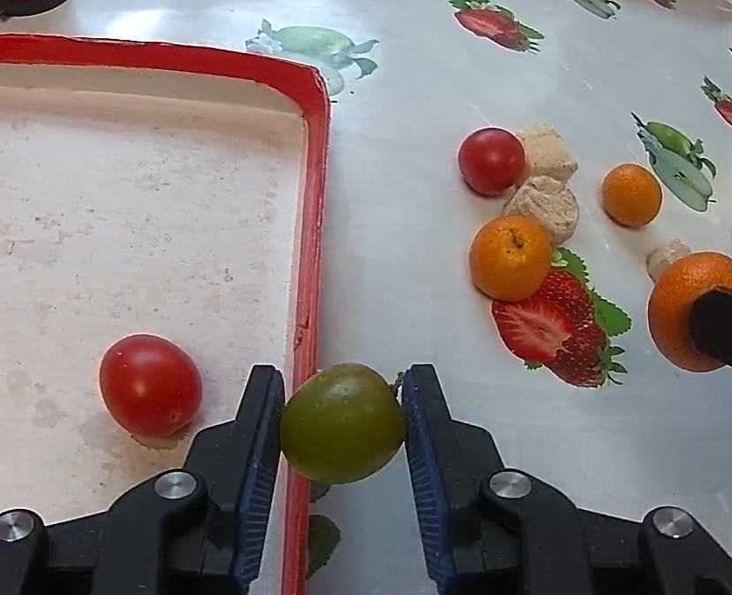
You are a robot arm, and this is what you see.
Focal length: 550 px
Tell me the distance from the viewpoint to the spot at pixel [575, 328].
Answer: 0.234 m, roughly.
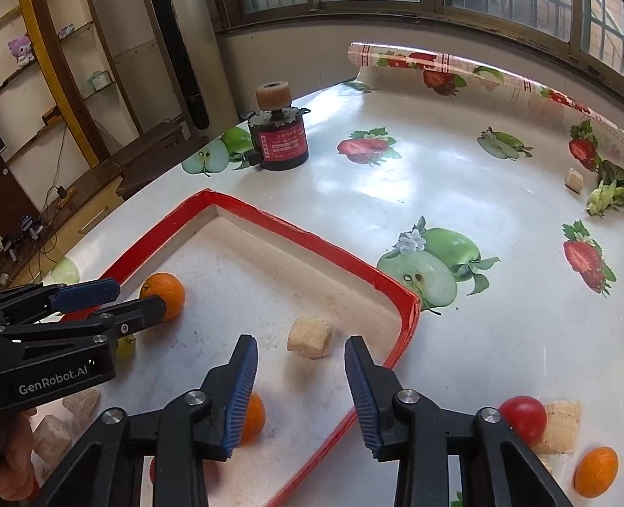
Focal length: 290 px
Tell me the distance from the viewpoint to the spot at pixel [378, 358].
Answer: 0.158 m, roughly.
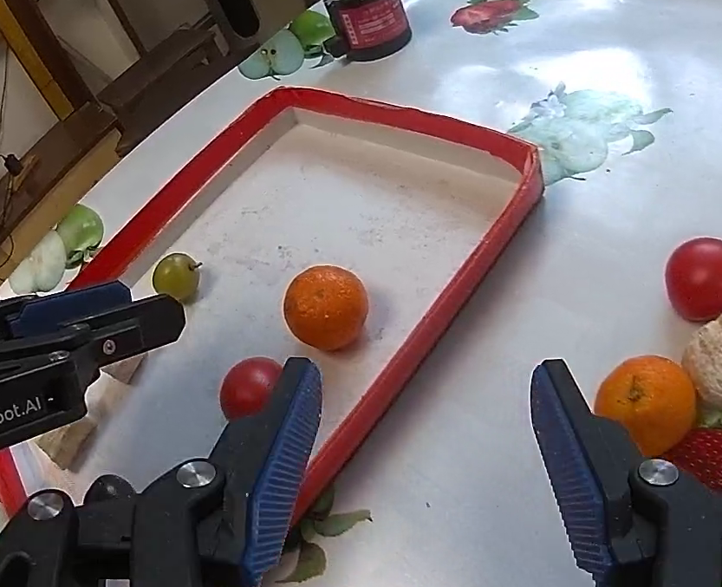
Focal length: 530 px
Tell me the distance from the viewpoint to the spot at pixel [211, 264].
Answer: 0.305 m, roughly.
